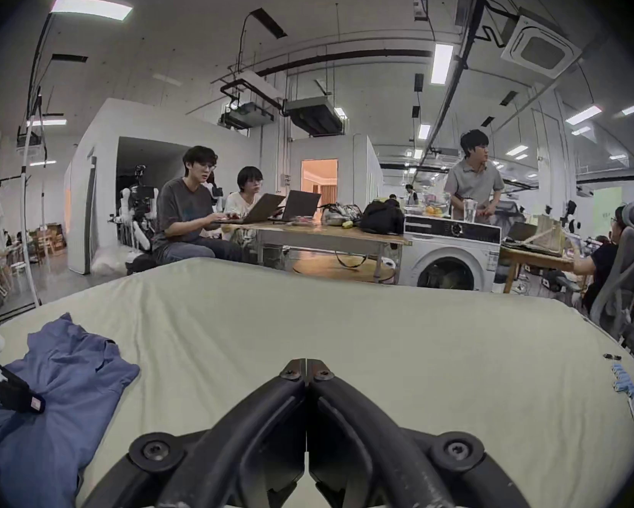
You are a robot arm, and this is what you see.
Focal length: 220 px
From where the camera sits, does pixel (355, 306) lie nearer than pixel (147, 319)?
no

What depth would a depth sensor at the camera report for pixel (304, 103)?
Maybe 14.6 ft.

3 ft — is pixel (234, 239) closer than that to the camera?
no

